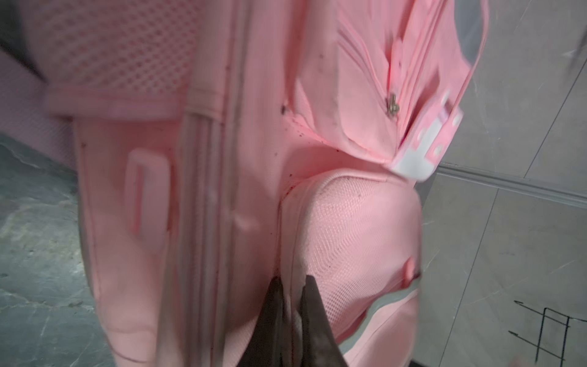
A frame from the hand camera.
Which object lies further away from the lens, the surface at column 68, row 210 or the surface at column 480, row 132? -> The surface at column 480, row 132
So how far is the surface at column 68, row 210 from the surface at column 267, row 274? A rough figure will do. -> Approx. 12 centimetres
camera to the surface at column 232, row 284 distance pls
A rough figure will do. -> Approx. 8 centimetres
